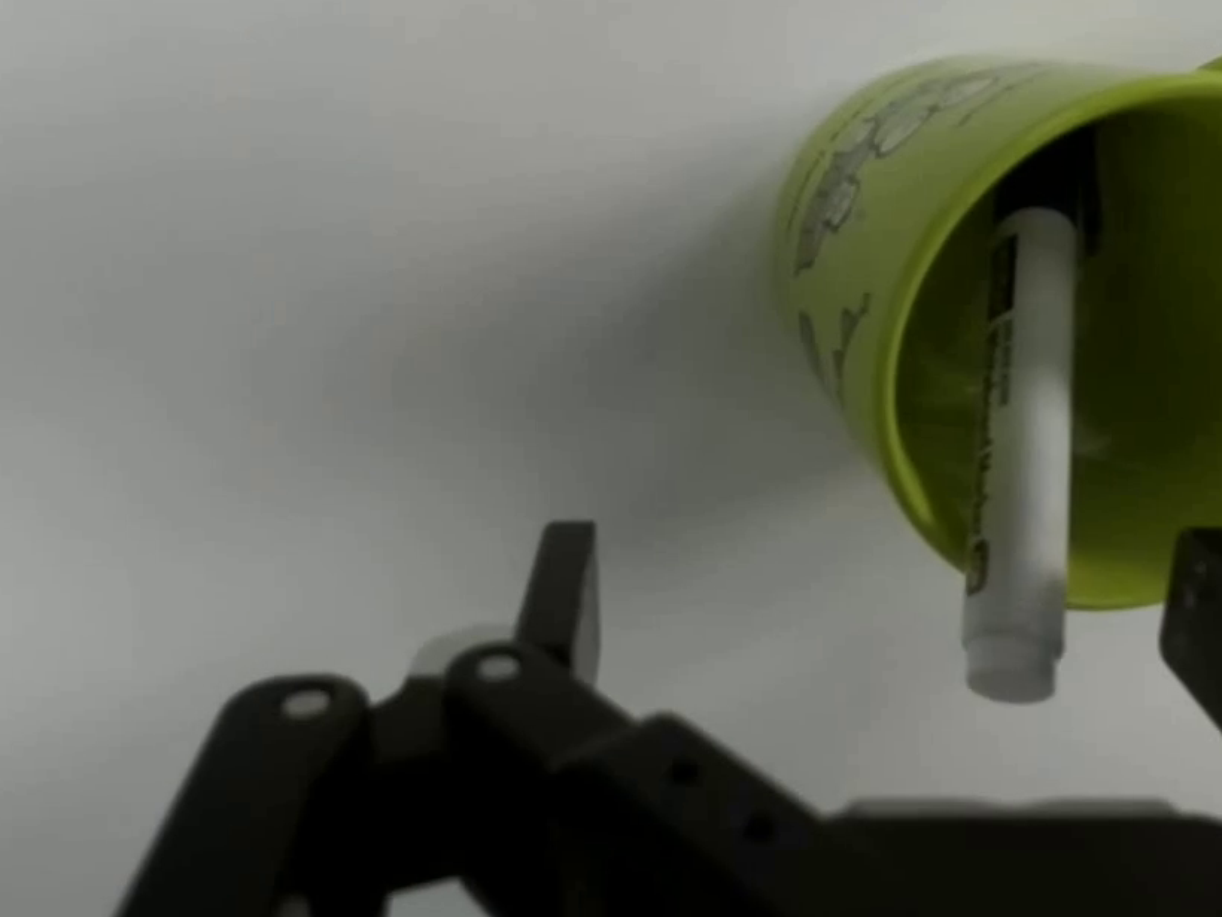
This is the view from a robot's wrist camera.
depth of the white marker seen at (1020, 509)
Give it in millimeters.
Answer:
167 millimeters
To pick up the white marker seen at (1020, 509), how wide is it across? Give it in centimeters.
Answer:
1.4 centimeters
